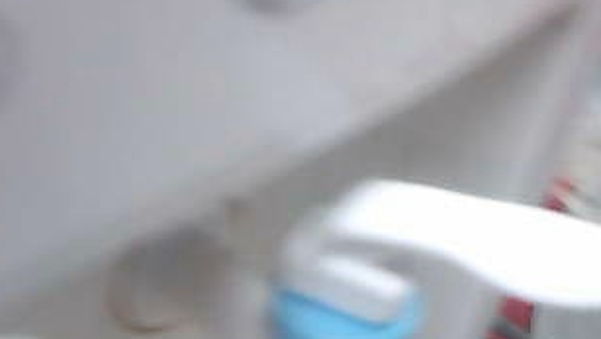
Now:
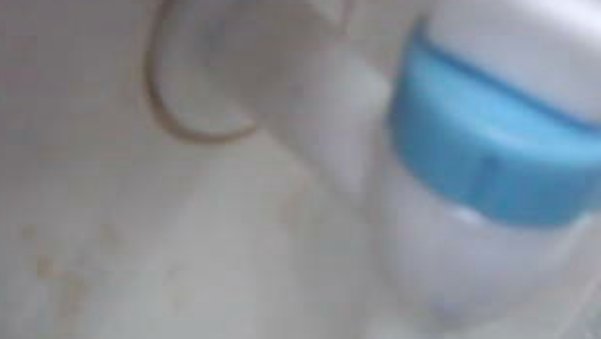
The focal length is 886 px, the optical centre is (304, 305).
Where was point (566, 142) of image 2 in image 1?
[363, 336]
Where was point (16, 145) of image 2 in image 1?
out of view
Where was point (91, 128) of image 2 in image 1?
out of view
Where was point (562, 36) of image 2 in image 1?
[348, 286]
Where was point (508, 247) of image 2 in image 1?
out of view
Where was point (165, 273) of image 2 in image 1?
out of view
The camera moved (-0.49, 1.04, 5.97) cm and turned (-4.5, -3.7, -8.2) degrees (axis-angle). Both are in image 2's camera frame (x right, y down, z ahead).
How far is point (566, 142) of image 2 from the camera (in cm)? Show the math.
Same point in image 1: (363, 336)
Lens distortion: small
Without the rotation = (363, 336) rotated by (4.5, 3.7, 8.2) degrees = (421, 279)
Disparity in x = 421 - 566 = -145 px
Pixels from centre = 421 - 304 = 117 px
Depth = (focal length * move right - pixels from centre * move ahead) / disparity = (886 * (-0.49) - 117 * 5.97) / (-145) = (-434.14 - 698.49) / (-145) = -1132.63 / (-145) = 7.8 cm
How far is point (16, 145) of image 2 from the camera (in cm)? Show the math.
Same point in image 1: out of view, so can't triangulate
Depth by eye ~ 10.5 cm
